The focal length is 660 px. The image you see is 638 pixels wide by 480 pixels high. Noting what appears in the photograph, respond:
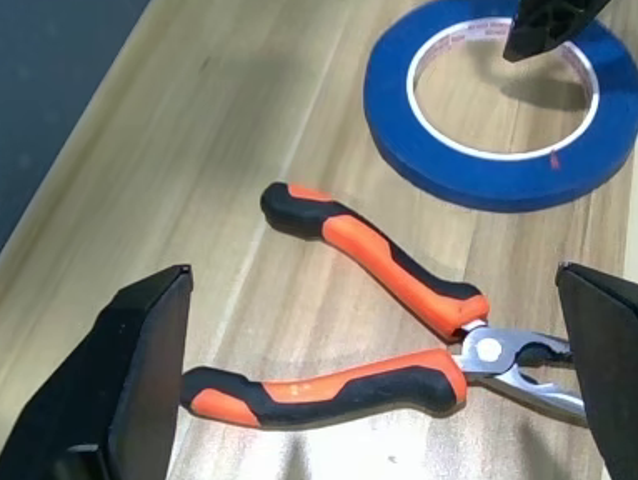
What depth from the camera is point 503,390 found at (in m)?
0.233

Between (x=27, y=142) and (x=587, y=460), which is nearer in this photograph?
(x=587, y=460)

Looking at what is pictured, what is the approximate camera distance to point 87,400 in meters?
0.086

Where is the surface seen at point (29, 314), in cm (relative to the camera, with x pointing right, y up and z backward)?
(-12.0, -3.1, -27.8)

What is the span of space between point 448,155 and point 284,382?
0.124m

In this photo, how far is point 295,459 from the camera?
0.238 m

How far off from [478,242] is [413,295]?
5.0 cm

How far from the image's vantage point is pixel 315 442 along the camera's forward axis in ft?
0.791

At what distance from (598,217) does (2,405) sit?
0.837ft

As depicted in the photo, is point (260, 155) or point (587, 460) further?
point (260, 155)

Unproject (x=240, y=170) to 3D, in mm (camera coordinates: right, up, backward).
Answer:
(-36, 31, -308)

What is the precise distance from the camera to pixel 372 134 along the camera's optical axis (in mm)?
309

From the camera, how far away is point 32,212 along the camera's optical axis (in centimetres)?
30.4

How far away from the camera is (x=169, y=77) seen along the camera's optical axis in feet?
1.132

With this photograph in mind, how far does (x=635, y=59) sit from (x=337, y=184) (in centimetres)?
16.7

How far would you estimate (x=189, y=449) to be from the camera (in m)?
0.244

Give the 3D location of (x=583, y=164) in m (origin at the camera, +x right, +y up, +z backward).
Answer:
(0.114, 0.033, -0.278)

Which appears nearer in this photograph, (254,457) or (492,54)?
(254,457)

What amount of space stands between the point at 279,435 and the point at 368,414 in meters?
0.034

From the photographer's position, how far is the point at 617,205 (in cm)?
28.1

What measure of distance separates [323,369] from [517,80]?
17.4 cm
